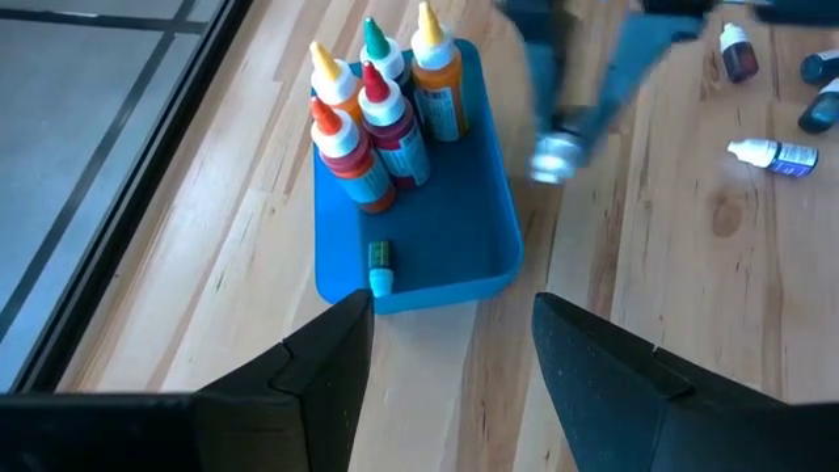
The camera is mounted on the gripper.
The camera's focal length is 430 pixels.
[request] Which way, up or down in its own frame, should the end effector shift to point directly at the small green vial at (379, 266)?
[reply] down
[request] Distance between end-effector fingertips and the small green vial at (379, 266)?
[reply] approx. 20.1cm
